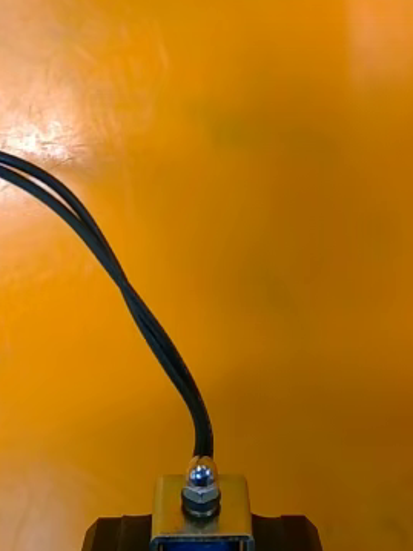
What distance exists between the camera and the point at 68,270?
134 mm

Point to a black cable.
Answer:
[89, 234]

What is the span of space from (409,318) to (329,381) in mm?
25

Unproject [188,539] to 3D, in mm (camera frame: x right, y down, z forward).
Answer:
(-3, 41, 95)

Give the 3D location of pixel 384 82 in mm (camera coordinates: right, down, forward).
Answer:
(40, -44, 135)

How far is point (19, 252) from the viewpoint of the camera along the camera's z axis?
0.431ft

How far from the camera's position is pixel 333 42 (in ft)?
0.431

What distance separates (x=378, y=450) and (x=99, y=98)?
4.29 inches

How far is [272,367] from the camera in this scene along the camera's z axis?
0.145m

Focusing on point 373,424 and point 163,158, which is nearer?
point 163,158

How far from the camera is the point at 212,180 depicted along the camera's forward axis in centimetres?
13.4

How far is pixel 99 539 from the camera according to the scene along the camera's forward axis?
95 mm

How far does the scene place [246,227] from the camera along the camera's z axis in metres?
0.137

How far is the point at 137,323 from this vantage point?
5.35 inches

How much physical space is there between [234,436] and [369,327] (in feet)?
0.138

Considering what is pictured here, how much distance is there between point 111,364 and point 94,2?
0.079 metres
